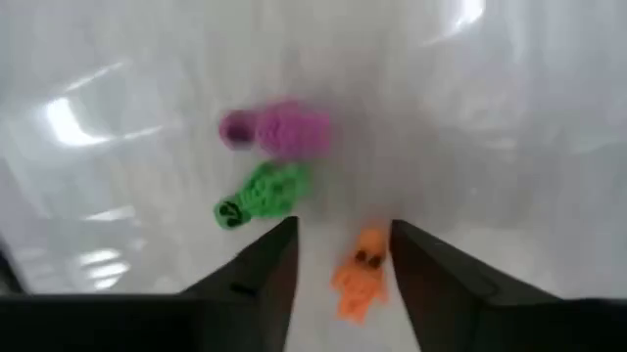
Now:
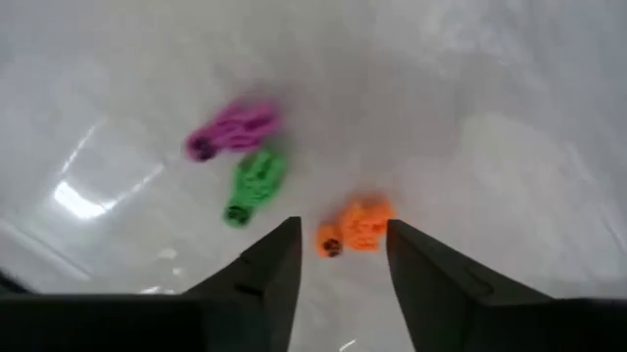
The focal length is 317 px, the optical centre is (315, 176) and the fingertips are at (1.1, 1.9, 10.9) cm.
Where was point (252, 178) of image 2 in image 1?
[266, 186]
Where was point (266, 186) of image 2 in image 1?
[276, 202]
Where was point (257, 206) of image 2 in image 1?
[254, 216]
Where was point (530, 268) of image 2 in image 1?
out of view
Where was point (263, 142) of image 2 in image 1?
[296, 153]
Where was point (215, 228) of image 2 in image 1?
[200, 217]
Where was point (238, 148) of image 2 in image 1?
[269, 147]
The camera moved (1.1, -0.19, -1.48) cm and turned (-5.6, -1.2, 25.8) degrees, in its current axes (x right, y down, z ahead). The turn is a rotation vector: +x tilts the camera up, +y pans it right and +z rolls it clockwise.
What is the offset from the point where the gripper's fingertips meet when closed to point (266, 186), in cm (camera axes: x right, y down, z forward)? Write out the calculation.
Match in image 1: (276, 202)
Lens distortion: small
Without the rotation = (276, 202) rotated by (5.6, 1.2, -25.8) degrees = (291, 185)
Parallax in x = 291 − 266 = 25 px
Pixels from centre = 291 − 315 = -24 px
Depth = (focal length × move right − pixels from centre × move ahead) ÷ parallax = (317 × 1.1 − (-24) × (-1.48)) ÷ 25 = (348.7 − 35.52) ÷ 25 = 313.18 ÷ 25 = 12.5 cm
Right of the camera = (x − centre x) × depth ÷ focal length = (266 − 315) × 12.5 ÷ 317 = -1.9 cm
Down from the camera = (y − centre y) × depth ÷ focal length = (186 − 176) × 12.5 ÷ 317 = 0.4 cm
Offset = (right, down, depth) − fingertips = (-1.9, 0.4, 12.5) − (1.1, 1.9, 10.9) = (-3.0, -1.5, 1.6) cm
Between the fingers? no
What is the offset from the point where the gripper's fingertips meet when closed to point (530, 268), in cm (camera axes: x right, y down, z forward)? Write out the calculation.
Match in image 1: out of view, so can't triangulate
Depth by eye ≈ 13.9 cm
Right of the camera ≈ 9.6 cm
Down from the camera ≈ 4.1 cm
Offset = (right, down, depth) − fingertips = (9.6, 4.1, 13.9) − (1.1, 1.9, 10.9) = (8.5, 2.2, 3.0) cm
Between the fingers? no
